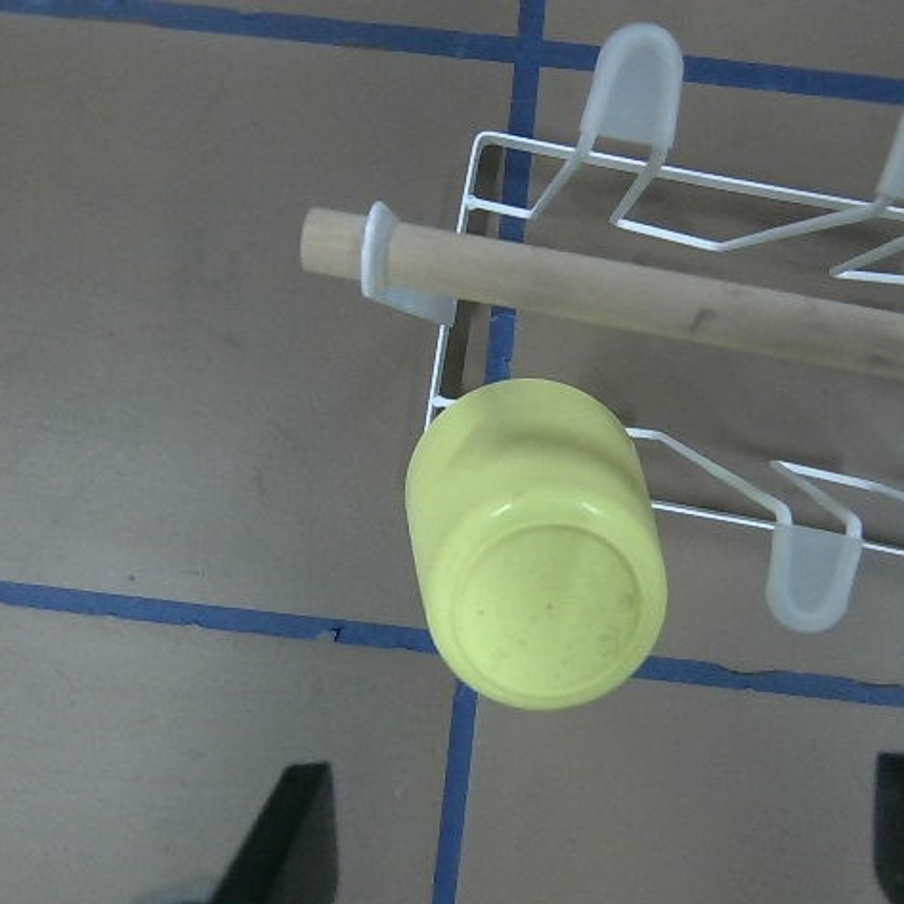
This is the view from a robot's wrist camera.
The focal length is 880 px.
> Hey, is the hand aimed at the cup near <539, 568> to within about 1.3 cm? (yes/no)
No
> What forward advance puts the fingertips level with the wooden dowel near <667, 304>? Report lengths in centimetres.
3.0 cm
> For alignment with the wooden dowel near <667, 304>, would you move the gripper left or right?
Right
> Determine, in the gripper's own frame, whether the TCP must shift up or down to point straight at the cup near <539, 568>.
Up
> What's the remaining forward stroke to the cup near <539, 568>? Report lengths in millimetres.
44 mm
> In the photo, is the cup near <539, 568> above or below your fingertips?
Above
